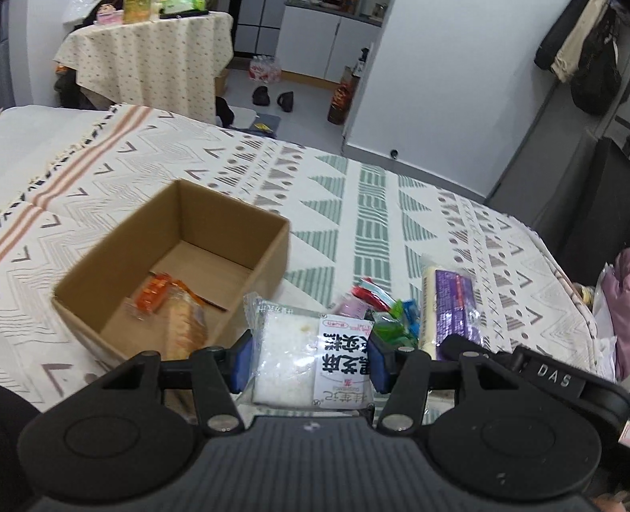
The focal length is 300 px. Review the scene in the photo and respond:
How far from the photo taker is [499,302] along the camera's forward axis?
439 millimetres

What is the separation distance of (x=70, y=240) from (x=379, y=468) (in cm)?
47.8

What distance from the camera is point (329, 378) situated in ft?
0.406

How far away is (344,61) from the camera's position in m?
2.171

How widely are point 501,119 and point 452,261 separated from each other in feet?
4.263

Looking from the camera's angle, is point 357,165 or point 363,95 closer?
point 357,165

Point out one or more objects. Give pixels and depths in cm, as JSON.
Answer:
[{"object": "orange-wrapped snack", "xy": [154, 294], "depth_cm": 28.7}, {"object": "biscuit pack", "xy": [186, 322], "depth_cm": 25.4}, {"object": "open cardboard box", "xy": [114, 254], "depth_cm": 25.7}]

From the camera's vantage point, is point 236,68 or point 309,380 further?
point 236,68

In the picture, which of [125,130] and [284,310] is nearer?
[284,310]

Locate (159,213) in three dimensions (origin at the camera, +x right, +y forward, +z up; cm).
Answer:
(-18.1, 31.1, 5.1)

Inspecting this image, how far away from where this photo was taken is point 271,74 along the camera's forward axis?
215.1cm

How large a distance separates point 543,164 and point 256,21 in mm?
2911

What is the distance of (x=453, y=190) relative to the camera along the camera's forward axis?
1.583 metres

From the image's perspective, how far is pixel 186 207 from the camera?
337 millimetres

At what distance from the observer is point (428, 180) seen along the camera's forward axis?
1.572 meters

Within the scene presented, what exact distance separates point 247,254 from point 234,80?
7.927ft

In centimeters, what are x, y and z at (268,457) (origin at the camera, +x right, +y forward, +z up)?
(-0.9, 4.8, -3.9)

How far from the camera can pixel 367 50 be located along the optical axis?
1.399 metres
